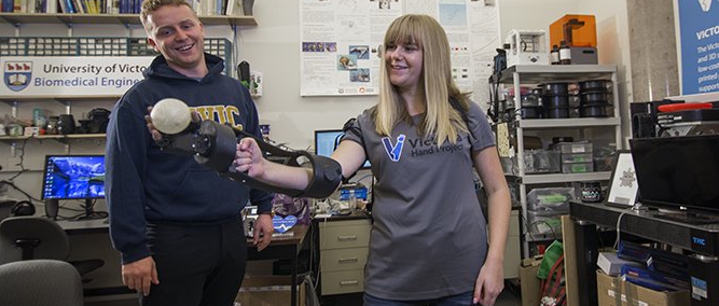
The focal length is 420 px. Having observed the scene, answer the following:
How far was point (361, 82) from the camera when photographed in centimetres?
366

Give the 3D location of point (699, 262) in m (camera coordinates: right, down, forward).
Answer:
(1.30, 0.42, 1.44)

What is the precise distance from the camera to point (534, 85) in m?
3.48

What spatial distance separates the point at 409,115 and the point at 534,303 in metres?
2.31

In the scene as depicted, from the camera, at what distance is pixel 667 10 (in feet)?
8.87

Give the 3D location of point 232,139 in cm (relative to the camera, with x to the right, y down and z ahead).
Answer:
(-18, -2, 66)

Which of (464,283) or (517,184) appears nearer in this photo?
(464,283)

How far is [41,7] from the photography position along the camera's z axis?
3584 millimetres

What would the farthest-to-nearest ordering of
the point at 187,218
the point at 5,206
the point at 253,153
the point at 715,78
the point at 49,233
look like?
the point at 5,206 > the point at 49,233 > the point at 715,78 > the point at 187,218 > the point at 253,153

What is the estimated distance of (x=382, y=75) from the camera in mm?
1155

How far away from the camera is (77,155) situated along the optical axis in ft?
11.2

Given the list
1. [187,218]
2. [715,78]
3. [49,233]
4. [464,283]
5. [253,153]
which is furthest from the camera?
[49,233]

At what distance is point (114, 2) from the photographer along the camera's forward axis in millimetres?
3550

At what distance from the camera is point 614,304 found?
2.05 meters

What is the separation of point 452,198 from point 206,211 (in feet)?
2.64

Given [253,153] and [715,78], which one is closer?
[253,153]

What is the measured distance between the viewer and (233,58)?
12.1ft

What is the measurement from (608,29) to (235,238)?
3.37 meters

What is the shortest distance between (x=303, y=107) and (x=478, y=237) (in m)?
2.77

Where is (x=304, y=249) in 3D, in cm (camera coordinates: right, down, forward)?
(-40, 73, 323)

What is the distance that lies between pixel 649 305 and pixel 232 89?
2.08m

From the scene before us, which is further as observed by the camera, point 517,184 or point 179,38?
point 517,184

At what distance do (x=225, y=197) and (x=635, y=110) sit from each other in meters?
2.01
